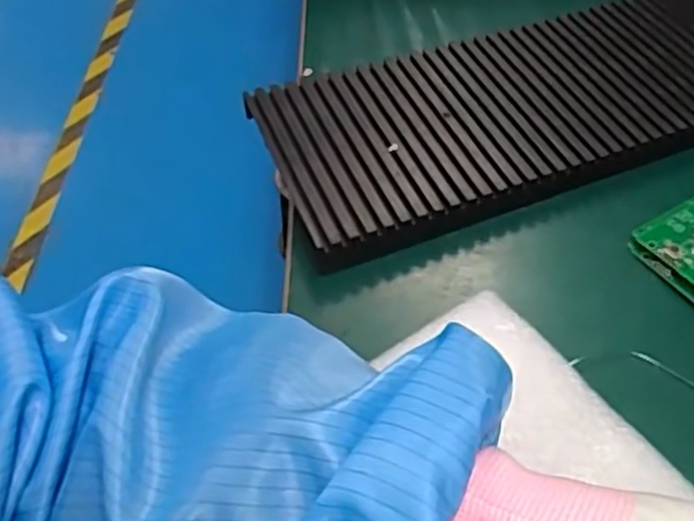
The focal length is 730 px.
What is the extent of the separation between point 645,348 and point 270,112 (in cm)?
25.7

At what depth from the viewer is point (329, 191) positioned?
16.06 inches

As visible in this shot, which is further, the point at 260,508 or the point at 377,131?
the point at 377,131

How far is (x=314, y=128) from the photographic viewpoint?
44.5 centimetres

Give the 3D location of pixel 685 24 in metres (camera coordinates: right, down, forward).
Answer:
(0.248, -0.173, 0.498)

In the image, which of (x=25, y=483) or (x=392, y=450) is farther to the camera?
(x=25, y=483)

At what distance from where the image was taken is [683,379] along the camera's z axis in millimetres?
335

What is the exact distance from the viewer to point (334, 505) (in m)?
0.223

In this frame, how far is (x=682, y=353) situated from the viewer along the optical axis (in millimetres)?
344

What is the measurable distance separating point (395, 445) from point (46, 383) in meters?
0.128

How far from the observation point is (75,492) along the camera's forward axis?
268mm

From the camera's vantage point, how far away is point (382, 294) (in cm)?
39.4

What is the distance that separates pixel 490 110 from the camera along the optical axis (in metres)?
0.445

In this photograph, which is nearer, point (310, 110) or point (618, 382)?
point (618, 382)

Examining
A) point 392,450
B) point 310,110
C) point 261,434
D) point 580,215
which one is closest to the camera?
point 392,450

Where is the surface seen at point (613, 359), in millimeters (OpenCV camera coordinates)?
(132, 49, 352)

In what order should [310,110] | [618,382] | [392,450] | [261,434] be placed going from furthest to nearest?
[310,110] > [618,382] > [261,434] > [392,450]

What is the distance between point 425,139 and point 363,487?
256 millimetres

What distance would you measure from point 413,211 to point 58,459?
201mm

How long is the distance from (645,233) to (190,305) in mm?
239

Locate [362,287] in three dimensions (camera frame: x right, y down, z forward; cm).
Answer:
(1.0, 1.3, 39.5)

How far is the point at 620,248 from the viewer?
0.392 meters

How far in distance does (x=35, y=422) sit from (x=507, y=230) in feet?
0.822
